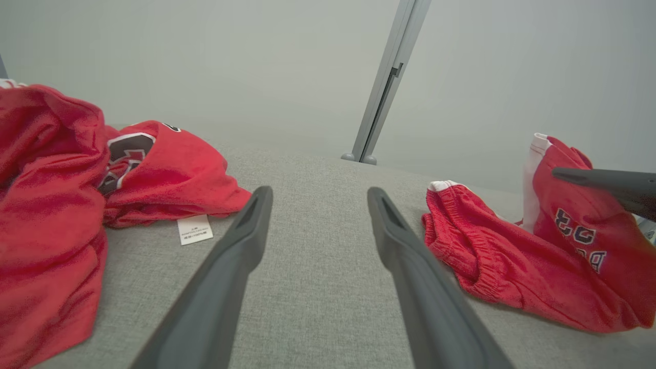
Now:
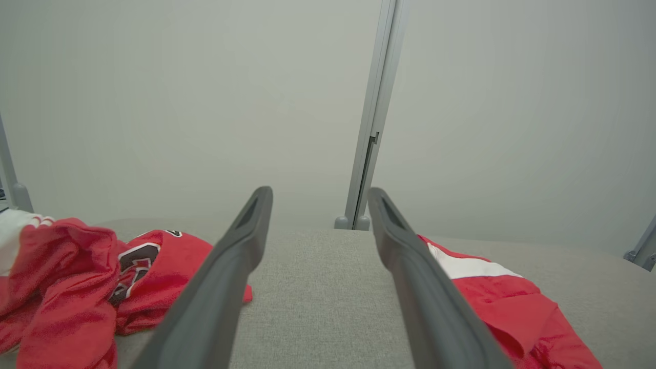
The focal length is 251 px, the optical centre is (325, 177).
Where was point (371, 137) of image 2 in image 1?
[393, 68]
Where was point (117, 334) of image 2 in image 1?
[107, 225]
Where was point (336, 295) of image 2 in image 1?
[342, 217]
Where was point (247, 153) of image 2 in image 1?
[254, 71]
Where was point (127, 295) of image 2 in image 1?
[118, 186]
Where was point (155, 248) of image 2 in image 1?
[149, 139]
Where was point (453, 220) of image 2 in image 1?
[461, 170]
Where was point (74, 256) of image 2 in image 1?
[54, 132]
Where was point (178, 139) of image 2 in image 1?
[179, 46]
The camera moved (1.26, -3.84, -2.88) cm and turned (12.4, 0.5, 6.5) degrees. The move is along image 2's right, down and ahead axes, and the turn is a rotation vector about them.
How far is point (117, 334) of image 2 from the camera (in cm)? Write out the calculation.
Match in image 1: (107, 225)
Lens distortion: too large to triangulate
Depth by eye ≈ 22.1 cm
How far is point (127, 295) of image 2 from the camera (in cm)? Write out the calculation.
Match in image 1: (118, 186)
Lens distortion: too large to triangulate
Depth by eye ≈ 21.9 cm
